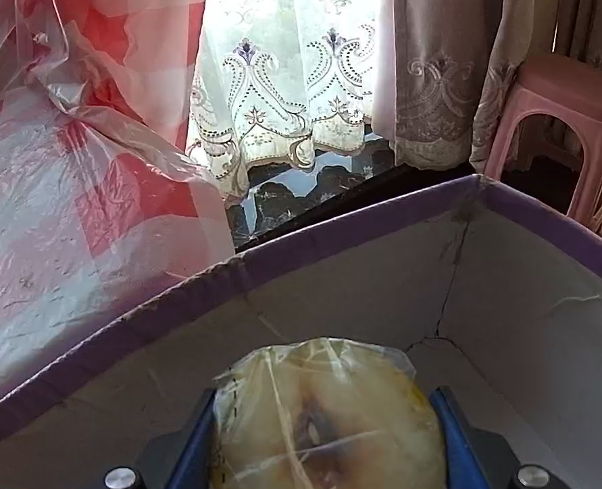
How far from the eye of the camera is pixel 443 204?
157mm

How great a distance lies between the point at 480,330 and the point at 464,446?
0.432 ft

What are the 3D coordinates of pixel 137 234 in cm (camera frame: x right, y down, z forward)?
(-6.5, -0.5, 15.7)

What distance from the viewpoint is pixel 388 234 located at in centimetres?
15.5

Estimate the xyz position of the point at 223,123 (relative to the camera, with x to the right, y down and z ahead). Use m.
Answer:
(-0.190, -0.297, 0.975)

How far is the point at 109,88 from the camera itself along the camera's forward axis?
9.81 inches

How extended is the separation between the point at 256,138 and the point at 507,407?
0.956m

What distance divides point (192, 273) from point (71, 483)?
11.0 cm

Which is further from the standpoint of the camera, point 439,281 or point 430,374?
point 430,374

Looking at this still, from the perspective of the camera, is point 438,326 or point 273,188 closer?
point 438,326

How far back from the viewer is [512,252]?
0.160 metres

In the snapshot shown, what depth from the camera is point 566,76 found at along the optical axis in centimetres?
76.1

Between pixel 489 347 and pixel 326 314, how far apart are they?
0.318ft

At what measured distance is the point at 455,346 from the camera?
0.227m

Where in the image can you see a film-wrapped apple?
[323,450]

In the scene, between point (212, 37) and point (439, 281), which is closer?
point (439, 281)

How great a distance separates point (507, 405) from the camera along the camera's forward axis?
197 mm

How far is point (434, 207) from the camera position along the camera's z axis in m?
0.156
